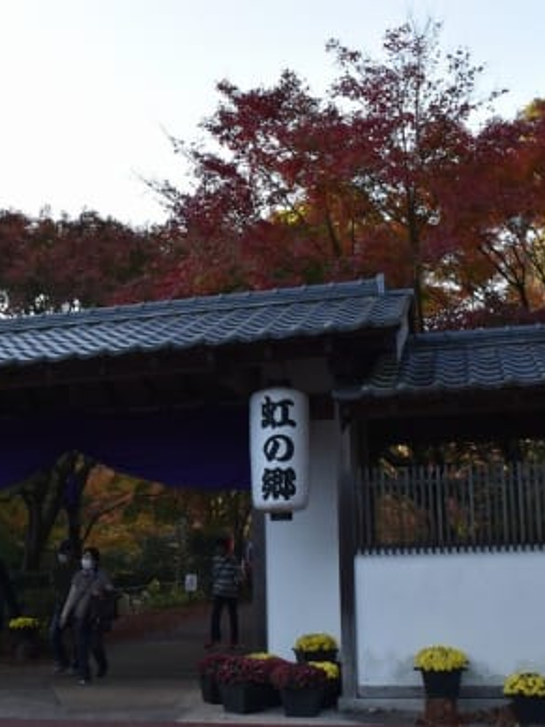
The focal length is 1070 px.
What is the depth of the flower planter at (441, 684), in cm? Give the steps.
Opposite edges: (419, 671), (463, 671)
Real size: about 37.3 cm
Size in pixels = 463 - 419 = 44 px
Distance from the camera = focal length * real size / size in pixels = 1070 * 37.3 / 44 = 907.1 cm
